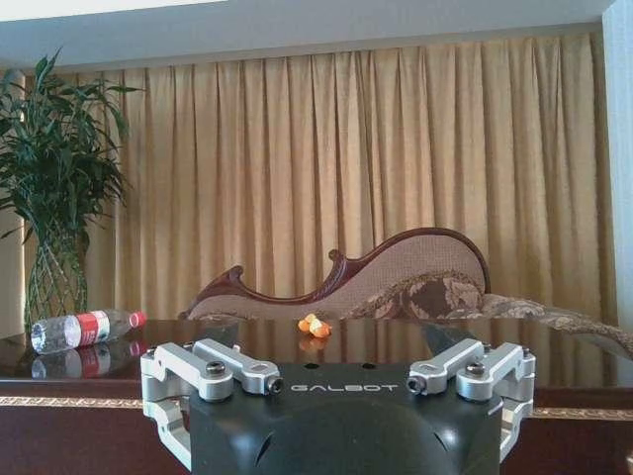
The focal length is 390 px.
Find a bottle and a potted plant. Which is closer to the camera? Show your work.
Bottle: pixel (57, 333), depth ≈ 70.2 cm
Potted plant: pixel (60, 173), depth ≈ 211.0 cm
Comparison: 70.2 < 211.0
Closer: bottle
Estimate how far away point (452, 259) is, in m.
2.025
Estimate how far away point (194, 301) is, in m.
2.229
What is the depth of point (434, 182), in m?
2.654
